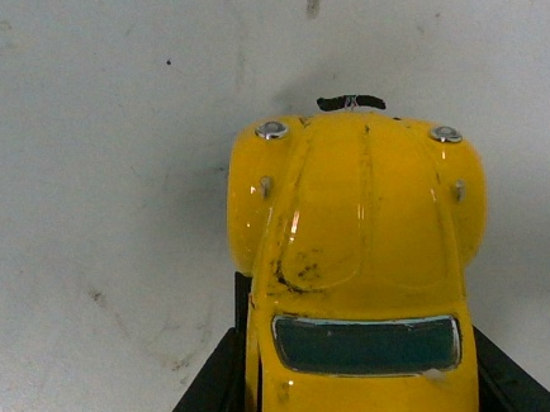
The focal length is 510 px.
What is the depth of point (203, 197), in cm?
10.9
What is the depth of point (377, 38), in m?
0.112
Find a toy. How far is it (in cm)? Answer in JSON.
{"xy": [358, 209], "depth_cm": 7.9}
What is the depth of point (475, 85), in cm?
11.6
